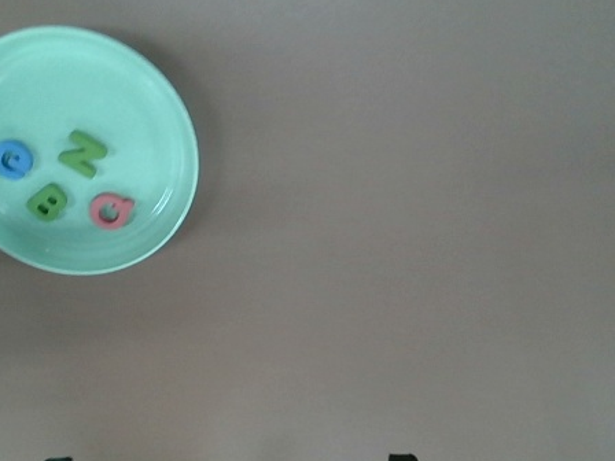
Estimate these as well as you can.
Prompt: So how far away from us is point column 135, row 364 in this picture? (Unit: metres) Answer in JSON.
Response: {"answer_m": 0.520}

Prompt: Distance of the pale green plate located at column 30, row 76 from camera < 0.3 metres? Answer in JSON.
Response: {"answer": false}

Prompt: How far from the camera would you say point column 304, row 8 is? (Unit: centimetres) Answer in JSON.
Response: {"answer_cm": 43.0}

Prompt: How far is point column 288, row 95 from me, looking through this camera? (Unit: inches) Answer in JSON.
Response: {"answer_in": 17.8}

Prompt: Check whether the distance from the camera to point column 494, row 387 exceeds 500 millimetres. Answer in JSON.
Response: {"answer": true}

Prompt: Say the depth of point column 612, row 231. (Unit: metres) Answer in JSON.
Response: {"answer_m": 0.567}

